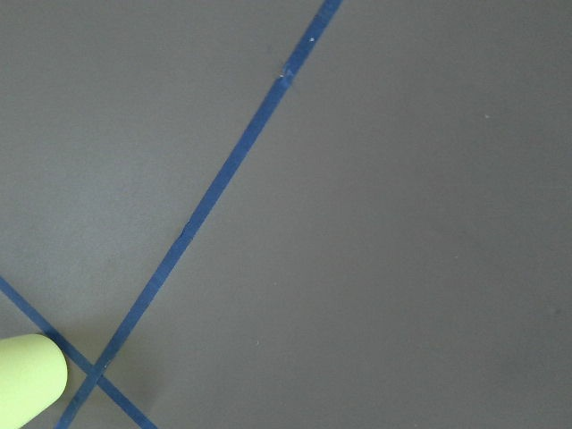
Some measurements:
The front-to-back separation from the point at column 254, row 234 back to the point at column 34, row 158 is 45 mm.
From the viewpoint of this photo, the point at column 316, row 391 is 274 mm away.
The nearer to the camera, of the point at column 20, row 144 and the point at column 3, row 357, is the point at column 3, row 357.
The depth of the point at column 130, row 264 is 307 mm.
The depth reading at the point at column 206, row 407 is 296 mm.
